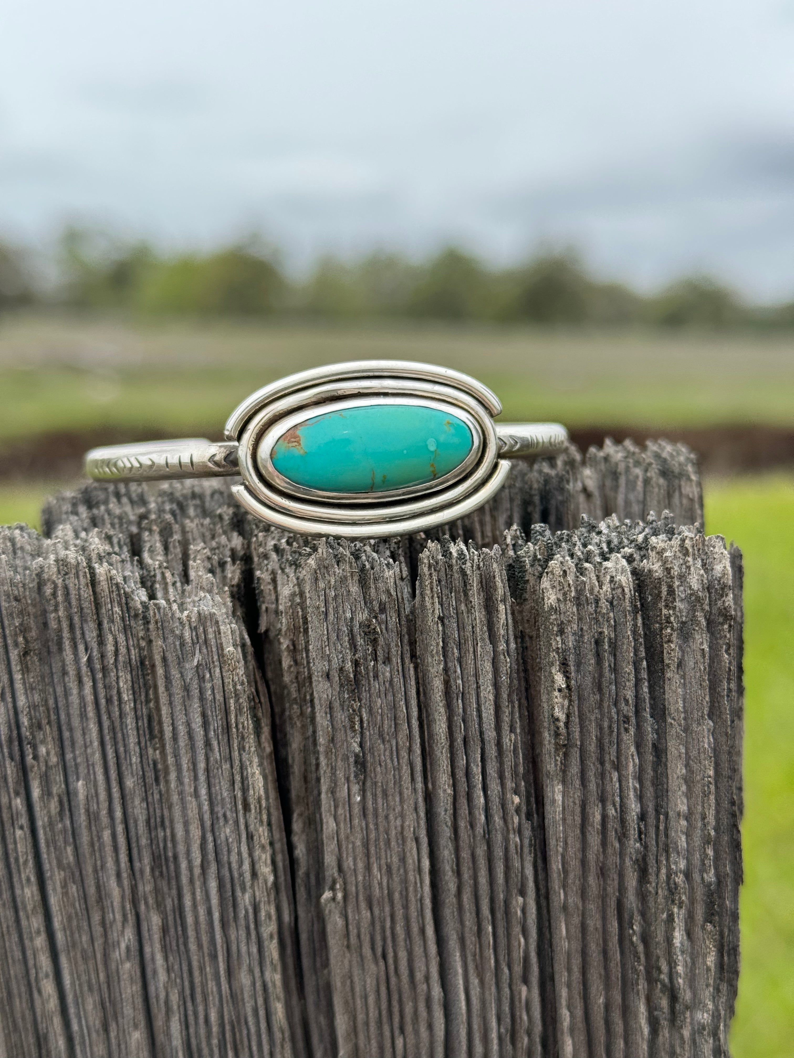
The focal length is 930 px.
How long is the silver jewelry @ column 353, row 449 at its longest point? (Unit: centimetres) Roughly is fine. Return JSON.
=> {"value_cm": 6}
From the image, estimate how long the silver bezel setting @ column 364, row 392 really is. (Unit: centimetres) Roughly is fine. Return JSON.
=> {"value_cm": 3}
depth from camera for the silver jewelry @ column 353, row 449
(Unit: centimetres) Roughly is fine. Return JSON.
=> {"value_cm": 11}
